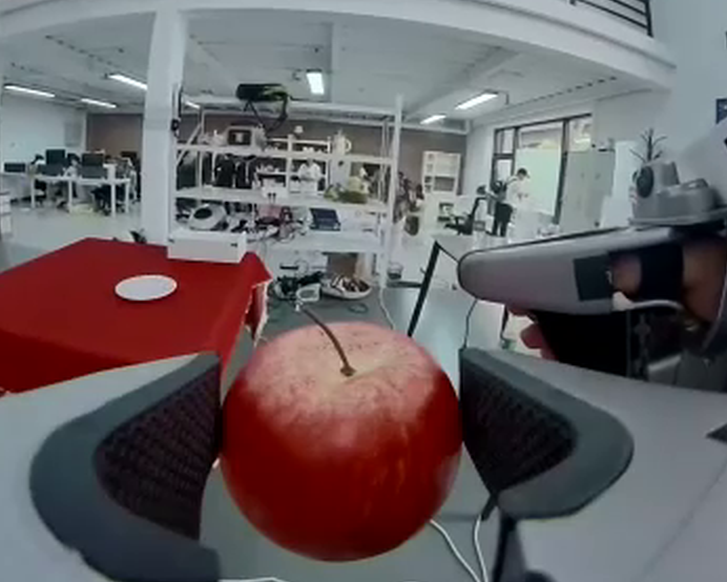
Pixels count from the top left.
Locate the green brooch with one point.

no green brooch in view

Distance from camera to the plate: does it exceed 33 centimetres?

yep

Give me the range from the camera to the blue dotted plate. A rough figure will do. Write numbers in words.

no blue dotted plate visible

